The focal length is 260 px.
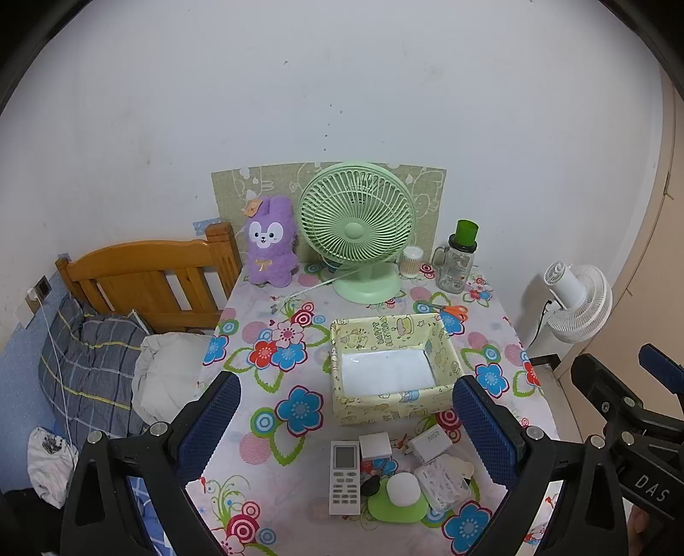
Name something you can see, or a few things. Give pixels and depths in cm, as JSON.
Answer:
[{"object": "white dome", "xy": [403, 490], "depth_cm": 29.3}]

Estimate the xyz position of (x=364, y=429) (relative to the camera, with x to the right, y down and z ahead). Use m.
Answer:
(0.031, 0.213, 0.394)

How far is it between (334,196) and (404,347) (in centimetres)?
30.7

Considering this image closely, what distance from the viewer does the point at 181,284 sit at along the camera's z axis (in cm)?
74.6

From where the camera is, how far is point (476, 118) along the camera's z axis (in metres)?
0.469

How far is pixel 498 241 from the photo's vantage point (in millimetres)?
708

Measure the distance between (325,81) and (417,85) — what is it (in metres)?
0.205

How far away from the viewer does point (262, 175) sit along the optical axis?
0.573 meters

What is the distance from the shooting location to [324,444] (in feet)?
1.228

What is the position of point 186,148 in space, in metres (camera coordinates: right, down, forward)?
(-0.403, -0.382, 0.496)

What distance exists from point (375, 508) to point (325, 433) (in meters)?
0.151

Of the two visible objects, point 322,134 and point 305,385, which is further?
point 322,134

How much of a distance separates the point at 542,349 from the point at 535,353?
4.6 cm

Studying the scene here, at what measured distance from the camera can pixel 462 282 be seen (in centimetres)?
61.2

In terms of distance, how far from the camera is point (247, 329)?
0.555 metres

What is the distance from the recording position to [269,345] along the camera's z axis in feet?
1.716

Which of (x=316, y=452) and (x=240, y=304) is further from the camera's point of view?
(x=240, y=304)

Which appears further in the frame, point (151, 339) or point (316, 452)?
point (151, 339)
